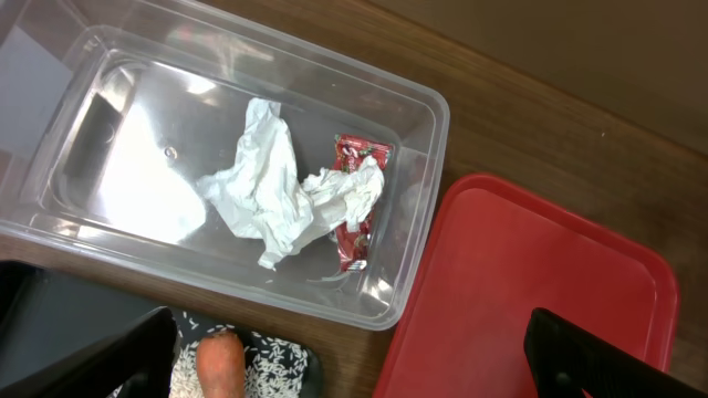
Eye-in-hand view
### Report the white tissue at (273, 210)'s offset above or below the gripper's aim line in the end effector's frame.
Down 7.0 cm

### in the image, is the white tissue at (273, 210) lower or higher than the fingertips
Higher

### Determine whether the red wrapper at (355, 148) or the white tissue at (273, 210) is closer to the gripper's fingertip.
The white tissue

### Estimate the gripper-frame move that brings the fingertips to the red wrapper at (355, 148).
Right 0.1 cm, down 3.6 cm, forward 26.2 cm

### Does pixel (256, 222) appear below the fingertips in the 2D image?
No

